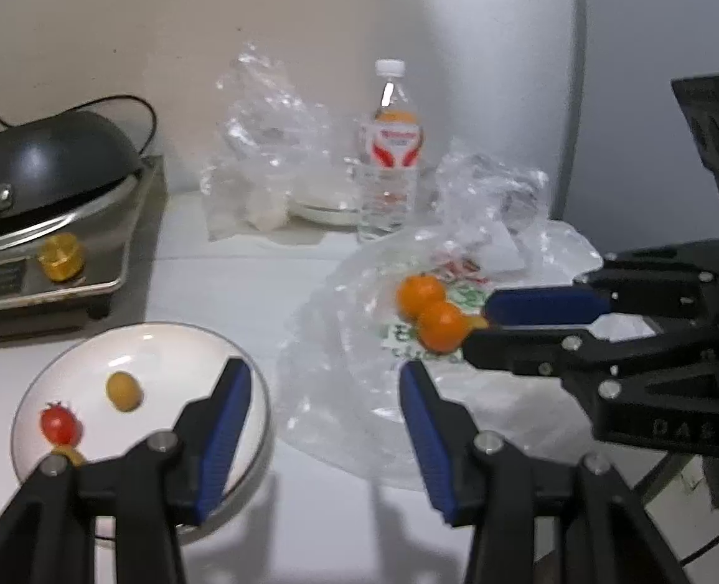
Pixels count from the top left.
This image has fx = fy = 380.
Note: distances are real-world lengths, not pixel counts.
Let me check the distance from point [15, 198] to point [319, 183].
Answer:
about 0.365 meters
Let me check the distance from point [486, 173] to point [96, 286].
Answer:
about 0.392 meters
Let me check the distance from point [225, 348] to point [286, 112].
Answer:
about 0.252 meters
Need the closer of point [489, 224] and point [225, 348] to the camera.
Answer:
point [225, 348]
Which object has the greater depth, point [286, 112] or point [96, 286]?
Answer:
point [286, 112]
